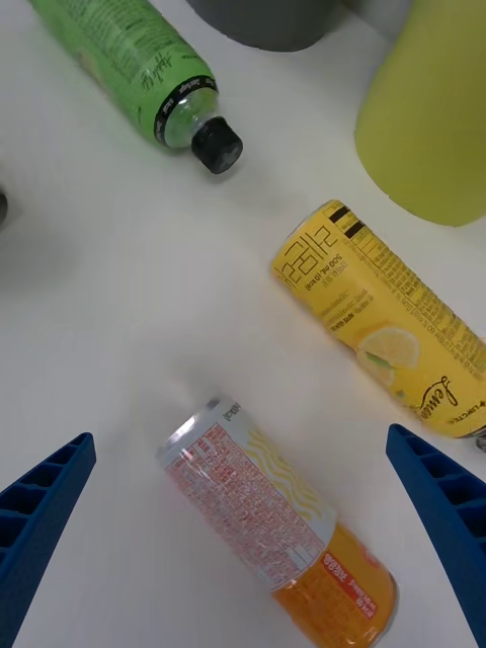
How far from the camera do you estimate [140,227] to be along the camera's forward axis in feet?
0.90

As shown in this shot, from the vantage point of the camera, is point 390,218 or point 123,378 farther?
point 390,218

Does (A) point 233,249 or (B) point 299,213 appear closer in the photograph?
(A) point 233,249

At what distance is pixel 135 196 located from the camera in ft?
0.93

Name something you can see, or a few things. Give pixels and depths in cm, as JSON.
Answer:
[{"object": "slim can", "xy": [275, 518], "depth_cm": 18.4}, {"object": "yellow bottle", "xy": [391, 319], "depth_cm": 23.3}]

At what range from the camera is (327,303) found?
247 millimetres

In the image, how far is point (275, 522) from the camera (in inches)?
7.24

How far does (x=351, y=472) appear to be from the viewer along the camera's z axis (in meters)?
0.26

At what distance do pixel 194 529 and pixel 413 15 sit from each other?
0.37 meters

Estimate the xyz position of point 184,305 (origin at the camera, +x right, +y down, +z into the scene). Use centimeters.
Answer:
(-3.8, -1.3, 26.5)

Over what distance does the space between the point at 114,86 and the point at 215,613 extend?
13.02 inches

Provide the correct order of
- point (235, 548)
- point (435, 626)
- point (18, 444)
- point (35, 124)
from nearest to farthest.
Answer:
point (235, 548), point (18, 444), point (435, 626), point (35, 124)

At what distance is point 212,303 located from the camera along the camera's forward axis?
0.887 ft

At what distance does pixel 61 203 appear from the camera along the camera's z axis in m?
0.27

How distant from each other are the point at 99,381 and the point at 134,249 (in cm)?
9.2

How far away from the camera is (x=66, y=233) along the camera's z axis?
260mm

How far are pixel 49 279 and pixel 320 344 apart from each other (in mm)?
184

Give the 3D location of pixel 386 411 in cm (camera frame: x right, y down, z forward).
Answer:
(10.1, 6.1, 27.8)
